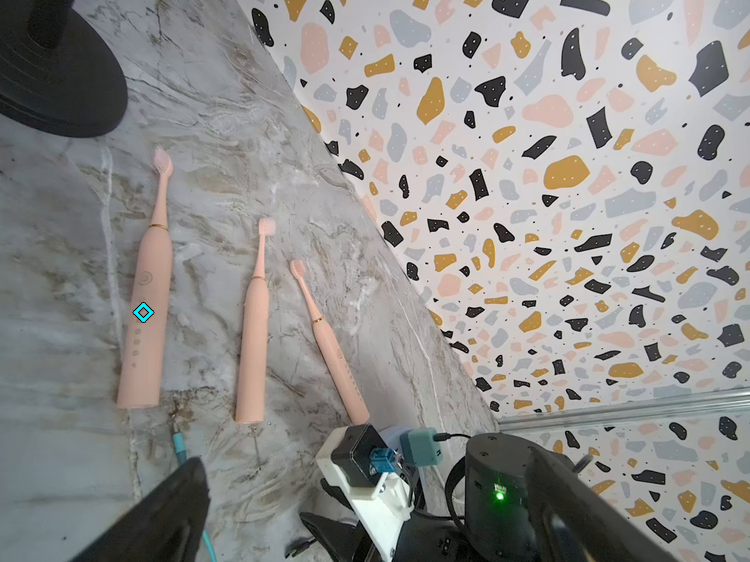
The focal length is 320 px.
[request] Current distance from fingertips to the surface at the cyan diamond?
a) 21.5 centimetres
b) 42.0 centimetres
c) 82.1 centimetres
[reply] a)
